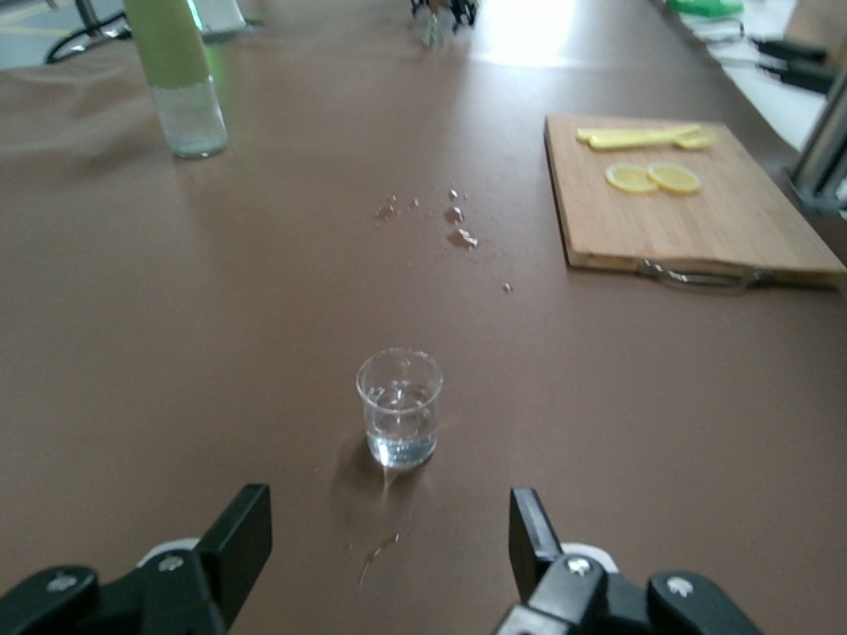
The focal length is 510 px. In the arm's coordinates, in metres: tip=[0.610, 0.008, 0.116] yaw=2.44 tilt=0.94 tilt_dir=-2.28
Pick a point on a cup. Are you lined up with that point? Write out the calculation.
Cup: at (399, 382)
Where the gripper would land if lowered vertically: (405, 629)
Error right in the image: about -0.007 m
Error up in the image: about 0.157 m
Image right, in the arm's axes = (cos(yaw), sin(yaw)) = (cos(2.44), sin(2.44)) = (-0.764, 0.645)
Image up, in the arm's axes = (-sin(yaw), cos(yaw)) = (-0.645, -0.764)
Move = error right * image right + error up * image up = -0.007 * (-0.764, 0.645) + 0.157 * (-0.645, -0.764) = (-0.096, -0.124) m
Goal = tip + move = (0.610, 0.008) + (-0.096, -0.124) = (0.514, -0.116) m
Distance to move = sqrt((-0.096)^2 + (-0.124)^2) = 0.157 m
Lined up (within 0.02 m)? 0.157 >= 0.02, so no
